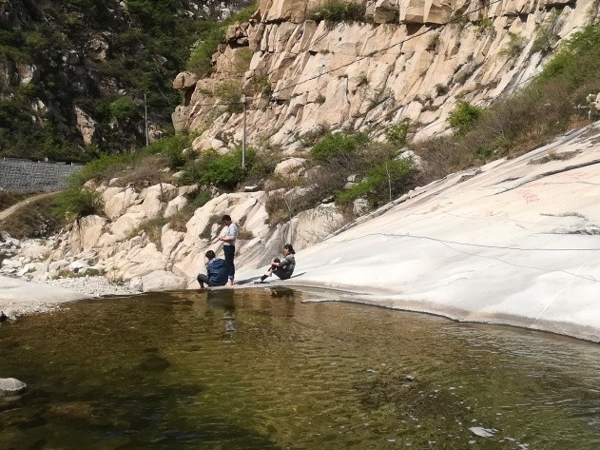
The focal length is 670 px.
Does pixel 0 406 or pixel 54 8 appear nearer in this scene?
pixel 0 406

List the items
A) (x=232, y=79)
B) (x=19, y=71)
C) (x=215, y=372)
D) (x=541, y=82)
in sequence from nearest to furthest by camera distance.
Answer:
1. (x=215, y=372)
2. (x=541, y=82)
3. (x=232, y=79)
4. (x=19, y=71)

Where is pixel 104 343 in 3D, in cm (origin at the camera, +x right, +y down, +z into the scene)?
(-264, 159, 942)

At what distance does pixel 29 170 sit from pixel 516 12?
35784mm

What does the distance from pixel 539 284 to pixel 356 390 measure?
3583 millimetres

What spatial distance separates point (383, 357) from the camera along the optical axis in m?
7.72

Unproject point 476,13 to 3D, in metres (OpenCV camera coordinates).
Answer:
(6.96, -8.31, 25.27)

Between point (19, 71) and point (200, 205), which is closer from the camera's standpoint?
point (200, 205)

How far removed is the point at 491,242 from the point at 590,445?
20.5 feet

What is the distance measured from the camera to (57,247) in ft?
105

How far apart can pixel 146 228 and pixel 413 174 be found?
468 inches

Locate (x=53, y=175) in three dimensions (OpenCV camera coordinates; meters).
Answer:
(-17.20, -3.55, 48.03)

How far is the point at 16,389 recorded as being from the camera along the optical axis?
7.19 m

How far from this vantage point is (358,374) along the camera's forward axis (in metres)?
7.21

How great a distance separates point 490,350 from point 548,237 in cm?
330

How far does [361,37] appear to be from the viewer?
3073 cm

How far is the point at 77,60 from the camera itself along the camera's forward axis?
57838mm

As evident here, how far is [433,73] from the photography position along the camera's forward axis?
26.0m

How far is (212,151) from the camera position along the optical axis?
102 feet

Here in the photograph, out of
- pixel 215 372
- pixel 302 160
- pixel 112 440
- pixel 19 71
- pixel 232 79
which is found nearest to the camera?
pixel 112 440

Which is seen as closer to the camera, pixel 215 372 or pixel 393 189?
pixel 215 372

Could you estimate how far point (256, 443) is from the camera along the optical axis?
5583mm

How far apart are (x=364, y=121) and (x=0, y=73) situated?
1437 inches
